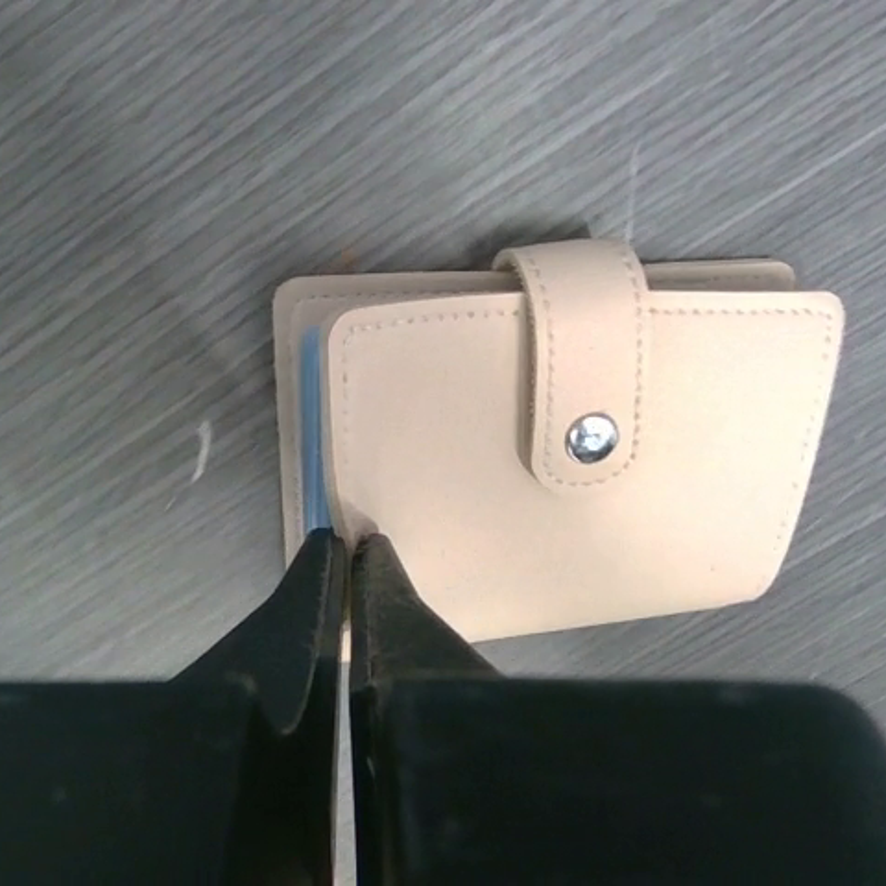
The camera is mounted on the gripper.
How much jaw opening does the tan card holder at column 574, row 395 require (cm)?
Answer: 10.1 cm.
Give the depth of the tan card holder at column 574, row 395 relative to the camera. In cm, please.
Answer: 13.3 cm.
